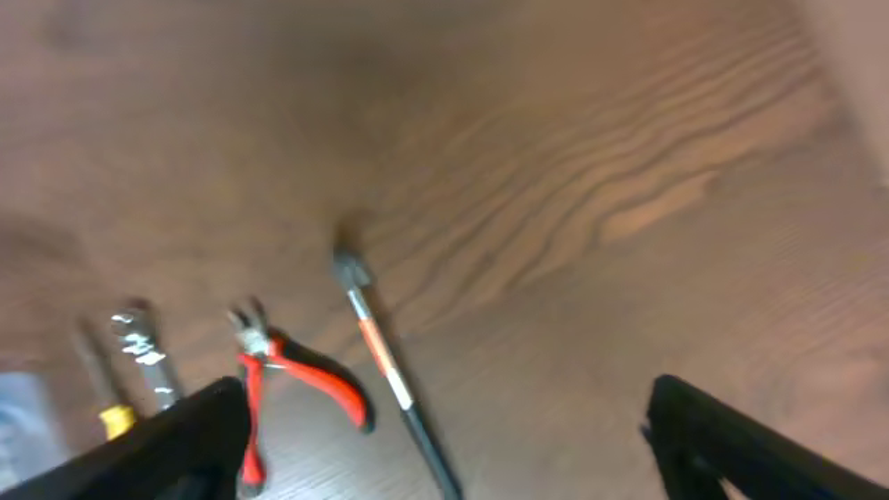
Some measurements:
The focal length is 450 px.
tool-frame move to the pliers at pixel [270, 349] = 104 mm left; 97 mm down; 150 mm forward
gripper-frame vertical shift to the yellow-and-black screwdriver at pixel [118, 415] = 120 mm down
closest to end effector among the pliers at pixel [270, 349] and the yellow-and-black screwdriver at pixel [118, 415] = the pliers
